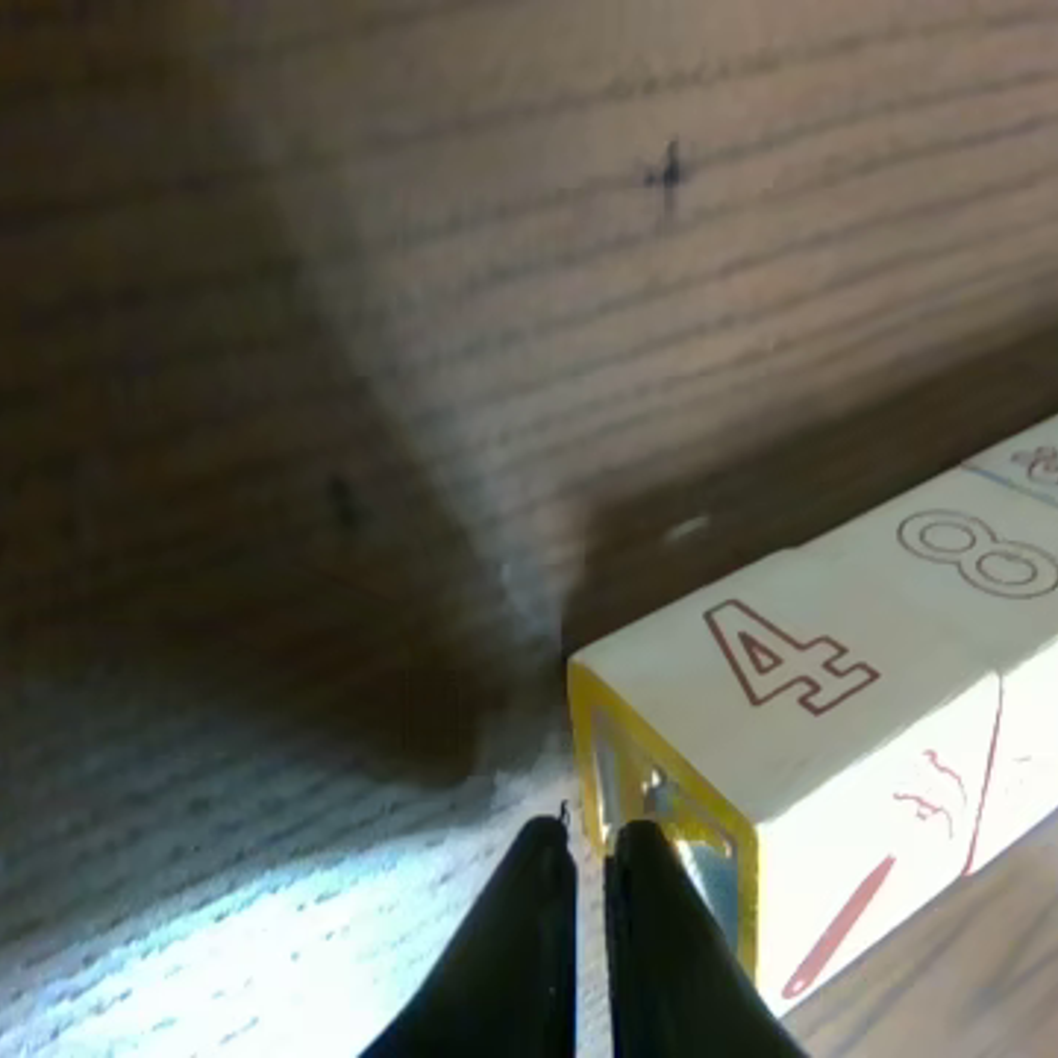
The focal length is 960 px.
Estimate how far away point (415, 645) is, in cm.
8.6
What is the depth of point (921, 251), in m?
0.106
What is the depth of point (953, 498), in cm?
11.8
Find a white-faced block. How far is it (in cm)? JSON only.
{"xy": [783, 709], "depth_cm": 8.8}
